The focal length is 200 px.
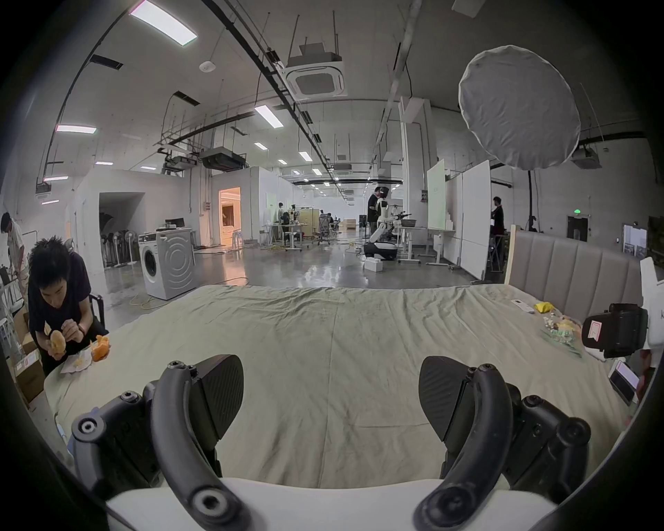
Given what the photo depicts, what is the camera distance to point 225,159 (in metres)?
5.535

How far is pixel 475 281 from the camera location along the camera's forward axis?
7.745 ft

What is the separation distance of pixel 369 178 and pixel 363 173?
1.777 feet

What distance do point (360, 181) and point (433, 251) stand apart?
393.8cm

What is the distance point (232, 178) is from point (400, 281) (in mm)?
7066

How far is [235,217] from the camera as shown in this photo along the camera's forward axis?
6925 mm

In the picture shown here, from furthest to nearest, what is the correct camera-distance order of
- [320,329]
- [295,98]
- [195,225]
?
[195,225], [295,98], [320,329]

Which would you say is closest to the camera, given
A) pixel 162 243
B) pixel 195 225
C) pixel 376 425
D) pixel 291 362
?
pixel 376 425

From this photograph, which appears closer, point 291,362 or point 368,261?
point 291,362

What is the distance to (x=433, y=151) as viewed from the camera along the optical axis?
505.0cm

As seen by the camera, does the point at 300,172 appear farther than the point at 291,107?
Yes

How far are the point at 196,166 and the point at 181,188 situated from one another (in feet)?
3.326

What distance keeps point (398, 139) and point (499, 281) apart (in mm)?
5908

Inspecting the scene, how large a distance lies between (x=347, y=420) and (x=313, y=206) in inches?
295.99

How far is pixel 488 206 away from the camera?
2.062 m

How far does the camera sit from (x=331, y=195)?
288.83 inches

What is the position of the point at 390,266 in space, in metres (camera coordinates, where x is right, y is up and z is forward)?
(1.081, -0.007, 3.572)

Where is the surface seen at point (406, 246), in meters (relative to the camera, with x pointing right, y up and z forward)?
(1.957, 0.526, 4.920)

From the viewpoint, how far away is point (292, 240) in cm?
570.9

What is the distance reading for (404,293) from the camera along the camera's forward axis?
0.935m

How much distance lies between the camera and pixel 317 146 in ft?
22.777

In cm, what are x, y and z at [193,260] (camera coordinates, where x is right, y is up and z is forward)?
(-190.5, 8.1, 227.0)

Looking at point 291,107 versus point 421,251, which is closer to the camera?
point 291,107
